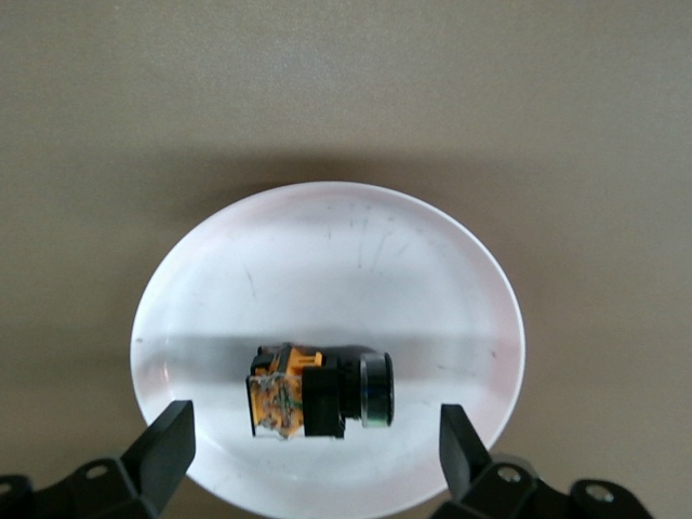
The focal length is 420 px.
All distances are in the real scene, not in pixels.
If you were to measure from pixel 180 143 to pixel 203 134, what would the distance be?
1.1 cm

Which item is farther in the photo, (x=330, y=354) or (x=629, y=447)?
(x=629, y=447)

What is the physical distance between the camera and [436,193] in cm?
19.3

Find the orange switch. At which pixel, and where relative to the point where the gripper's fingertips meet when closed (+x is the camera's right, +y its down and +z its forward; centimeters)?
(321, 390), offset (-0.1, -0.1, 2.5)

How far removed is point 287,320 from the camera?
208mm

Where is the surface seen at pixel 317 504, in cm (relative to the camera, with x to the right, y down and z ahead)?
(-1.8, 13.5, 23.0)

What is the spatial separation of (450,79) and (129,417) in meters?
0.233

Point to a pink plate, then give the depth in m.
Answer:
(325, 261), 0.198 m

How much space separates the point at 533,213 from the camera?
198mm

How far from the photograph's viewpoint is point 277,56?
172 mm

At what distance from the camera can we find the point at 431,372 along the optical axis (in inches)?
8.70

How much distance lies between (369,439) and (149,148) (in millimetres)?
185

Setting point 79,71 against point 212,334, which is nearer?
point 79,71

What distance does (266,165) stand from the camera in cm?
18.5

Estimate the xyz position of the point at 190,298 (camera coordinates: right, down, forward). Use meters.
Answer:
(-0.075, 0.018, 0.197)

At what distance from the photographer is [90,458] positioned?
23.0 cm

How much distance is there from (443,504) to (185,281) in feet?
0.481

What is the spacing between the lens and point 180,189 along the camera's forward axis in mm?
187

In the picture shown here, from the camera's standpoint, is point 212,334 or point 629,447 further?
point 629,447
